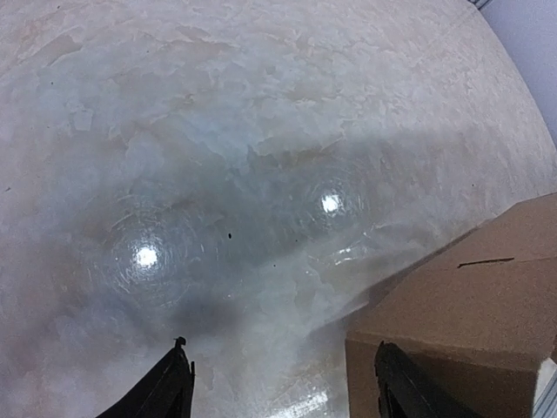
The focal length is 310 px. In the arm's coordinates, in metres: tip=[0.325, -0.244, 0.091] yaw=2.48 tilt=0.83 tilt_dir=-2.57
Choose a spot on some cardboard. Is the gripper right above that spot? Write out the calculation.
Cardboard: pixel (482, 350)
Spot straight below the gripper: (234, 337)
Gap right in the image ≈ 0.050 m
Gap up in the image ≈ 0.000 m
Image right, in the arm's axes = (cos(yaw), sin(yaw)) = (cos(2.48), sin(2.48)) = (-0.789, 0.614)
Image up, in the arm's axes = (-sin(yaw), cos(yaw)) = (-0.614, -0.789)
Move = gap right * image right + gap up * image up = 0.050 * (-0.789, 0.614) + 0.000 * (-0.614, -0.789) = (-0.039, 0.031) m
Goal = tip + move = (0.325, -0.244) + (-0.039, 0.031) = (0.286, -0.213) m
Length of the move = sqrt((-0.039)^2 + 0.031^2) = 0.050 m
Lined up (within 0.02 m)? 0.050 >= 0.02, so no
